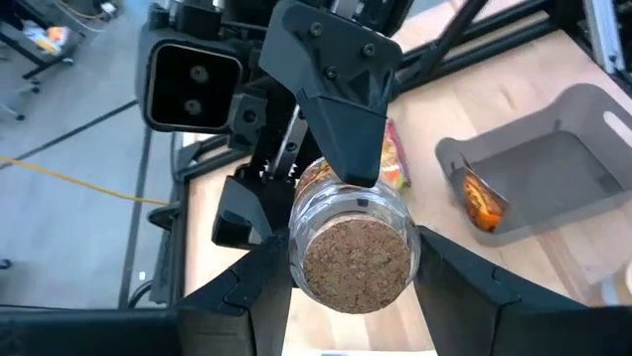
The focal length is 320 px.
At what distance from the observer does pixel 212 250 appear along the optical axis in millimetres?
569

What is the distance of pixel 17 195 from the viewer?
8.926 ft

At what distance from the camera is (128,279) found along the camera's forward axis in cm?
179.5

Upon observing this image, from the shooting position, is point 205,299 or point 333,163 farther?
point 333,163

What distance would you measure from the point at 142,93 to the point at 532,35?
58.7 cm

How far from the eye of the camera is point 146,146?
7.686 feet

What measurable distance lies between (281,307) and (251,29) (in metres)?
0.151

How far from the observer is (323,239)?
0.287 ft

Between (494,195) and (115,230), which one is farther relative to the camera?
(115,230)

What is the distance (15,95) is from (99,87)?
4.633 feet

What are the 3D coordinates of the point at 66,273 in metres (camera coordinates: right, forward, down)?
(-1.584, 2.025, 0.608)

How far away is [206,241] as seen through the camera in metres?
0.584

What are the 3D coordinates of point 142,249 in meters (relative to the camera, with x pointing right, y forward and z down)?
(-1.009, 1.866, 0.414)

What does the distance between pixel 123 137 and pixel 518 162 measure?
2.768 m

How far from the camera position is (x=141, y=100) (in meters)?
0.165

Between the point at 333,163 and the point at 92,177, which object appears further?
the point at 92,177

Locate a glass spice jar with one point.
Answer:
(358,260)

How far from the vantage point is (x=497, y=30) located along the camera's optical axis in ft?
1.765
